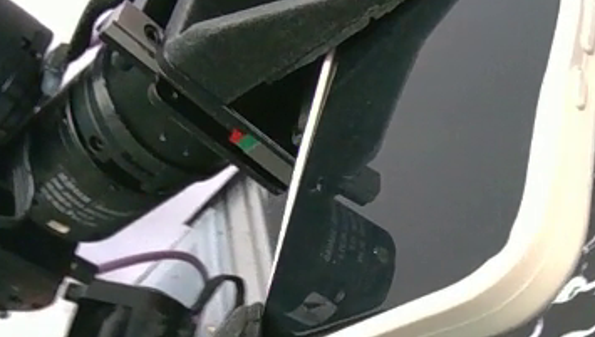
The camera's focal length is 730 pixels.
### Is distance camera to pixel x=572, y=158 smaller than 20 cm?
yes

### Need depth of pixel x=168, y=255 from the camera. Answer in centimeters.
75.2

### Determine the distance from pixel x=315, y=316 to pixel x=86, y=161. Answer in centimeters.
15.6

### Going by depth from the camera, is pixel x=315, y=316 the nearer one relative to pixel x=369, y=12?
yes

### Quick check: how far is pixel x=369, y=12 from pixel x=572, y=158? Answer in centimeters.
7.9

